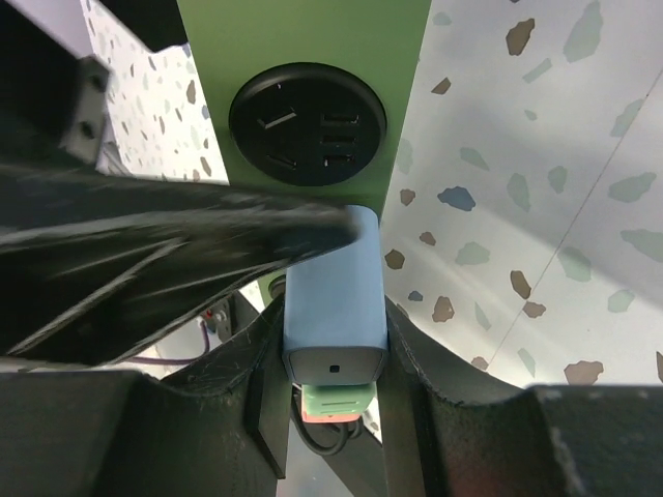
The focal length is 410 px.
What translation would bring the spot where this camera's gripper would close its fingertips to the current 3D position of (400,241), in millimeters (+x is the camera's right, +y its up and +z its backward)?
(35, 25, -79)

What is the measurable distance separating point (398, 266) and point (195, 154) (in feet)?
0.853

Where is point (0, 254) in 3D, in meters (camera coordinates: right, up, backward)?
(-0.066, 0.000, -0.078)

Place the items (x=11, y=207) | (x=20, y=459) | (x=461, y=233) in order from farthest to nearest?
(x=461, y=233) > (x=11, y=207) > (x=20, y=459)

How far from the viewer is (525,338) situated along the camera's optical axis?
0.189 meters

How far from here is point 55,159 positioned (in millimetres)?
113

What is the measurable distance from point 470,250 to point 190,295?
5.37 inches

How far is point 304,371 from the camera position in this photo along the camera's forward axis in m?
0.118

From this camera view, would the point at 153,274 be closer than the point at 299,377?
Yes

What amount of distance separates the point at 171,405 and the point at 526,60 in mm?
157

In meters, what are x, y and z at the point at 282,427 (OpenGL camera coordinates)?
(-0.014, -0.043, -0.101)

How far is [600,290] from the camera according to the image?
0.155 meters

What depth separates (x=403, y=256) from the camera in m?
0.231

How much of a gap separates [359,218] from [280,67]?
5.0cm

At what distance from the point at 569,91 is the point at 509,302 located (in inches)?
3.68

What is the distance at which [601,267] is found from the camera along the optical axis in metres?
0.152

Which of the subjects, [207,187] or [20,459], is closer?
[20,459]

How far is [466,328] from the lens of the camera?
21.5cm

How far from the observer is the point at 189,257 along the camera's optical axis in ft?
0.294

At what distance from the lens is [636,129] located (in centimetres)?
12.8

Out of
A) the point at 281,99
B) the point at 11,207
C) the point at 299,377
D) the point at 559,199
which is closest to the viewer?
the point at 11,207

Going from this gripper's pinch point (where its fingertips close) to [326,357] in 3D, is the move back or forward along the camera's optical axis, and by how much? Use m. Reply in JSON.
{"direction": "back", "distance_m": 0.039}

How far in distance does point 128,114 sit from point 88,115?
0.427 m

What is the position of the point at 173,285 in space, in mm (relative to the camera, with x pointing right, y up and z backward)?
(-41, -8, -101)

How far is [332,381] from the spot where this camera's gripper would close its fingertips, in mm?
32

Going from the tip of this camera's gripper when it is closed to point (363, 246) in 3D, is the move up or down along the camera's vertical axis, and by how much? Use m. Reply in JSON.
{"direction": "up", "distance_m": 0.020}
